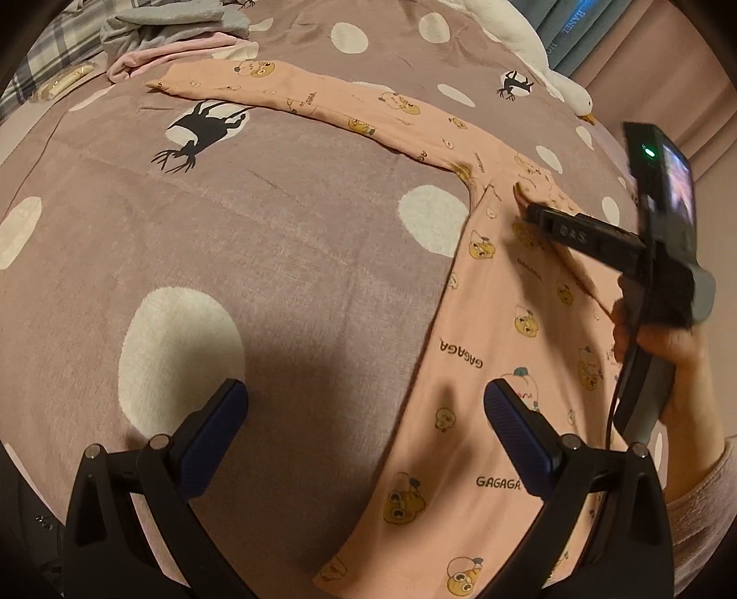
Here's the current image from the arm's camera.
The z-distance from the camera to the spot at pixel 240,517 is 8 cm.
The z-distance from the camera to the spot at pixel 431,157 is 21 cm.
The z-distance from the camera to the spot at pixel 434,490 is 11 cm.
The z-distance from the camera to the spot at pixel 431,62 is 34 cm.
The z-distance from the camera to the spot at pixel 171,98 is 16 cm.
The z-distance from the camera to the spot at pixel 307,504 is 9 cm.
